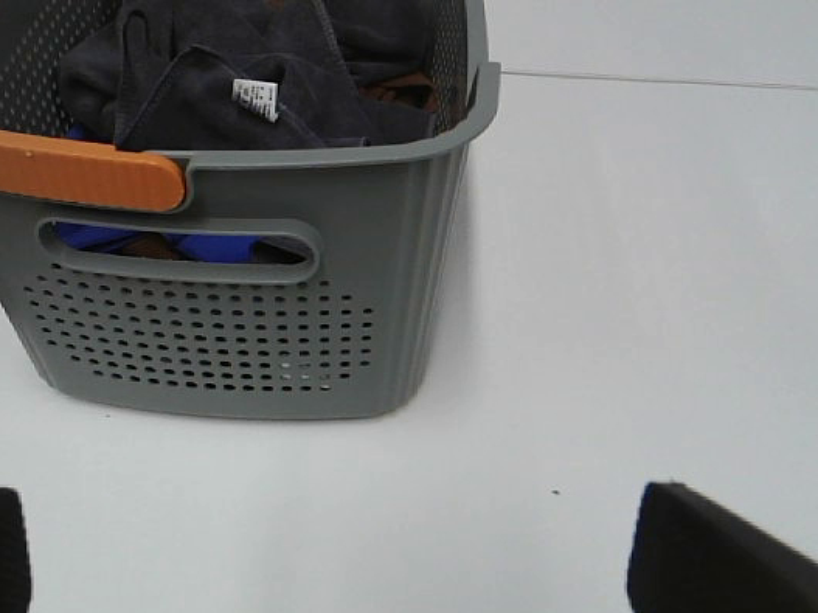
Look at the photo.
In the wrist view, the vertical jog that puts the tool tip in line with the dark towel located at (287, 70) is 5.9 cm up.
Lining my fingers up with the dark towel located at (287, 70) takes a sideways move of 2.1 cm left.
